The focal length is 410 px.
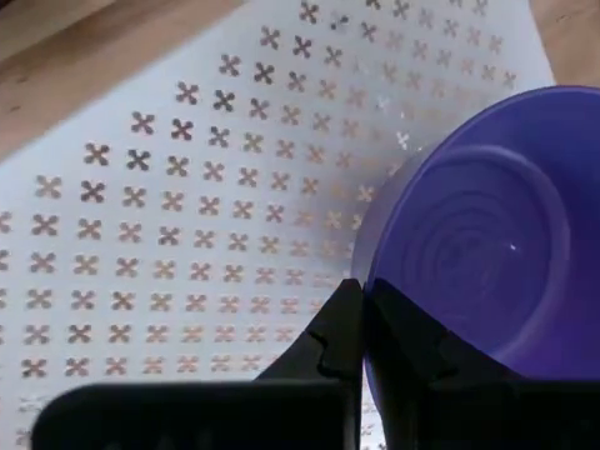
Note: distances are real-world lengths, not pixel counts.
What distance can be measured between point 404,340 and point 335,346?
0.01 m

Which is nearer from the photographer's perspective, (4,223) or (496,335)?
(4,223)

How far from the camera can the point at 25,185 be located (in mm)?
118

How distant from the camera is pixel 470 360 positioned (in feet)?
0.20

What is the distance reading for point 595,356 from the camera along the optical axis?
0.468 feet

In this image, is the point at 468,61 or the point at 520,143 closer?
the point at 520,143

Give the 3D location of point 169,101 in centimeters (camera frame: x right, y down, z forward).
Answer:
(-4.0, -3.8, 12.6)

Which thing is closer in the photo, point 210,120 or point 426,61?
point 210,120

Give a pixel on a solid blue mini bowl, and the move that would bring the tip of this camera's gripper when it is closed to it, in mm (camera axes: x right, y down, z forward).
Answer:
(535, 238), offset (77, -13, 48)

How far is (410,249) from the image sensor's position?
0.14 metres

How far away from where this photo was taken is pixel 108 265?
0.423ft

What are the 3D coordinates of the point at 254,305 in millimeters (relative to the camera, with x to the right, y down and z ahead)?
(-16, 29, 149)

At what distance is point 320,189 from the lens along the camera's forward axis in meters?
0.15

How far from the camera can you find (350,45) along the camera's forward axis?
14.2 centimetres

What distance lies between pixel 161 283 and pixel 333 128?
0.260 ft

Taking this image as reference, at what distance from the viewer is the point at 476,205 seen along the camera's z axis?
0.15m

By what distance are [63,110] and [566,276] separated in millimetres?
268

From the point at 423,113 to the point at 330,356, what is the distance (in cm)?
12.3
